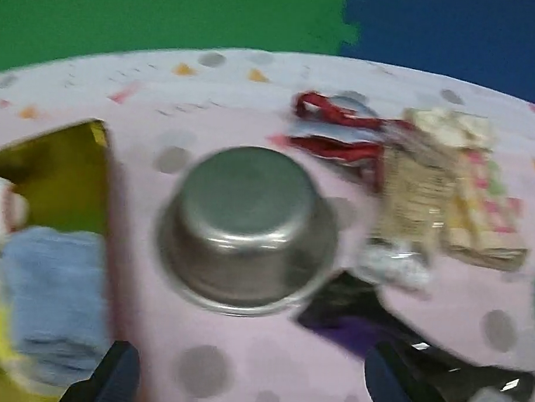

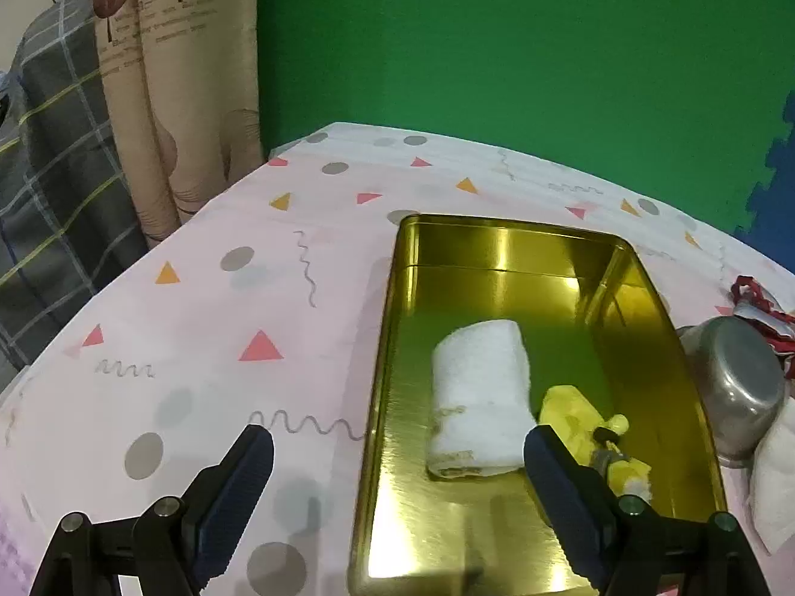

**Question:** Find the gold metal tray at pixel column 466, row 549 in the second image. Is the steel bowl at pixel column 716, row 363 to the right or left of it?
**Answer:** Right

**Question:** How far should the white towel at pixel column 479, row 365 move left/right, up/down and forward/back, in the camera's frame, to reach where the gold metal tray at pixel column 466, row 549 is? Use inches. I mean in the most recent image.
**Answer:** Left by 0.3 in, down by 3.4 in, back by 1.2 in

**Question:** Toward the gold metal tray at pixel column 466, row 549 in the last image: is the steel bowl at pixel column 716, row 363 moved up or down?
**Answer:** Down

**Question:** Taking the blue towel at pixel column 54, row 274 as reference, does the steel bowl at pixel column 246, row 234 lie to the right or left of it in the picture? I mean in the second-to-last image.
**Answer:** Right

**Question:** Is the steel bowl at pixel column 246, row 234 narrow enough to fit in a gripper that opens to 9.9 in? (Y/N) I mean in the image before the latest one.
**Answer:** Y

